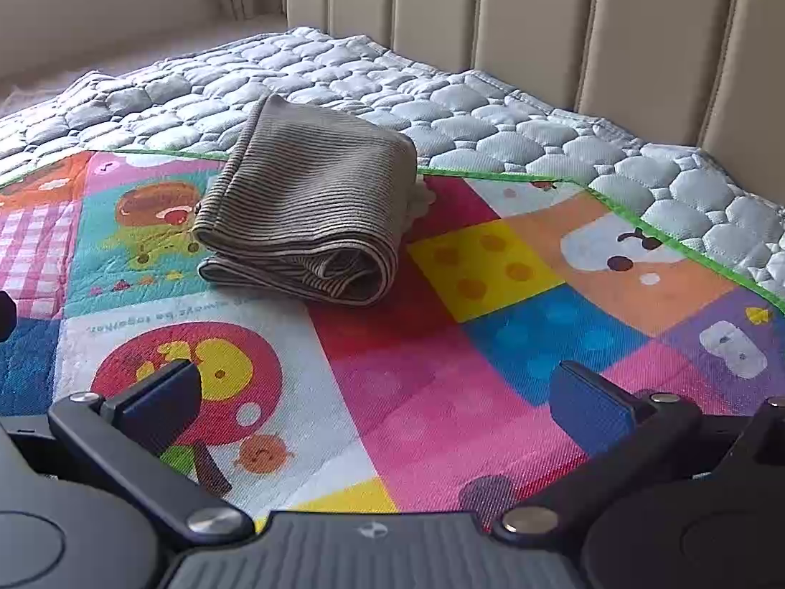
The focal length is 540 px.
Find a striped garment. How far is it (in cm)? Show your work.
Position in the image: (304, 209)
Opposite edges: (213, 182), (403, 223)
Size in pixels = √((403 - 213)² + (223 - 182)²) = 194 px
Actual size ≈ 14.7 cm
Distance = focal length × actual size / size in pixels = 540 × 14.7 / 194 = 40.9 cm
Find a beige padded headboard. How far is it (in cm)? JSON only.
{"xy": [767, 40], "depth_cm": 43.9}
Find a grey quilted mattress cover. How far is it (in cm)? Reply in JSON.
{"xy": [165, 105], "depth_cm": 73.2}
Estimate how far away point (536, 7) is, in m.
0.660
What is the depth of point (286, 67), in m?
0.850
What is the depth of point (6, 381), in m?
0.291
